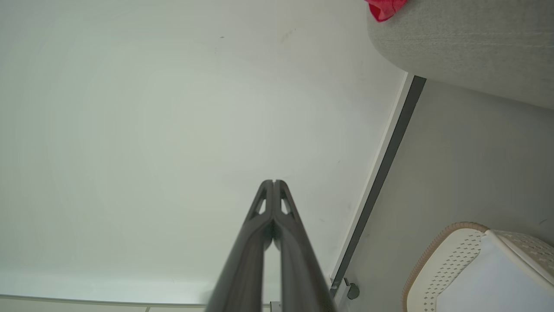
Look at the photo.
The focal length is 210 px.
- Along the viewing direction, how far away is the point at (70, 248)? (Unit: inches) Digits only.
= 34.7
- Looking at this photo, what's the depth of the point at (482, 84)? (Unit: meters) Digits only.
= 0.213
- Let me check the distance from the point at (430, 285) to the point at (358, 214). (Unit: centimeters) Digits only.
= 41.5
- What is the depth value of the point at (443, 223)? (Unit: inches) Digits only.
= 21.4
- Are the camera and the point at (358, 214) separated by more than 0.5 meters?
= yes
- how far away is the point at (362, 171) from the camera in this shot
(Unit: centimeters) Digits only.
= 76.9
